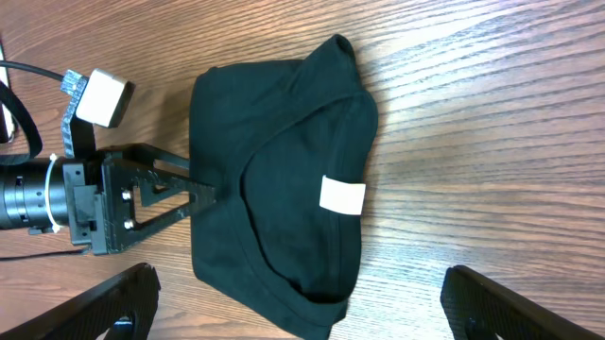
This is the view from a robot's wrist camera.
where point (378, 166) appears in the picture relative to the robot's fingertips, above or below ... Above.
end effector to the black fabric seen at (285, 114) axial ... 19 cm.
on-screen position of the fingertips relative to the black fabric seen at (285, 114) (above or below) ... Below.
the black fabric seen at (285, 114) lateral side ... Left.
